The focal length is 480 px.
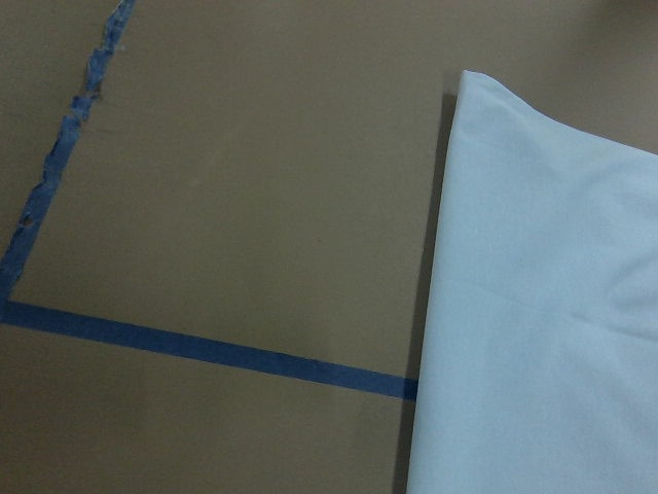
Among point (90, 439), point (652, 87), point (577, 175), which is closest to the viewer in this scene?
point (90, 439)

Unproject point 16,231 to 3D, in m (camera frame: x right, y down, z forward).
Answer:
(-0.143, -0.009, 0.218)

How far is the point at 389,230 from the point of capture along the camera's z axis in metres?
0.263

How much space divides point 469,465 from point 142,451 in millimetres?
146

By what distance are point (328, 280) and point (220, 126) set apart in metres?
0.103

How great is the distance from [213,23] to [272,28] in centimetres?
3.5

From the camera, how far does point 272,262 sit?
241mm

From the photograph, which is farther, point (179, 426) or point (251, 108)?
point (251, 108)

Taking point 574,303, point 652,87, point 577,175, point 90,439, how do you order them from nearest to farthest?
point 90,439, point 574,303, point 577,175, point 652,87

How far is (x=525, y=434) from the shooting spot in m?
0.235

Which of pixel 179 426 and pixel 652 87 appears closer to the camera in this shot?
pixel 179 426

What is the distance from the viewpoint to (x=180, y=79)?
0.869 feet

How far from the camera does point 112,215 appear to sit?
0.231 metres

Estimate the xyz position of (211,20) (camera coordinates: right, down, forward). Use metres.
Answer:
(-0.070, -0.136, 0.283)

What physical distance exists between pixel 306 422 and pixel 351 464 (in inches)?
1.06

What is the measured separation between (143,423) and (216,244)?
87 millimetres

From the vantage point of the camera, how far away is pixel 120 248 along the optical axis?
8.91 inches

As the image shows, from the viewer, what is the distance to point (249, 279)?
235 millimetres

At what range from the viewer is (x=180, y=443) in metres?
0.203

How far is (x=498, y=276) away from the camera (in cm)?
26.2

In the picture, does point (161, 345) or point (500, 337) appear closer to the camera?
point (161, 345)

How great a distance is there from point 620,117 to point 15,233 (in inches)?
14.85

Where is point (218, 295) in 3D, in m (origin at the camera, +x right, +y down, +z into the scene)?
(-0.053, 0.022, 0.229)
